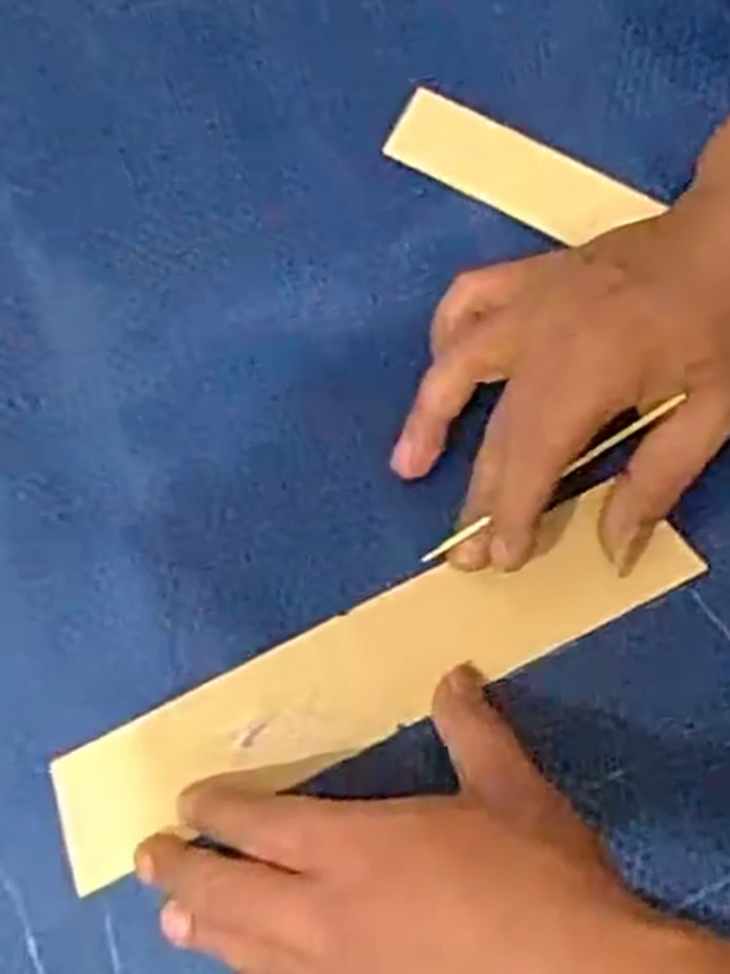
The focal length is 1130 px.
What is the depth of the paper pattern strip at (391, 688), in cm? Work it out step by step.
Edges: (64, 835), (669, 524)
Actual span ≈ 24.4 cm
Span in pixels = √((669 - 64)² + (835 - 524)²) = 680 px
Distance from the camera = focal length · actual span / span in pixels = 1130 · 24.4 / 680 = 40.5 cm
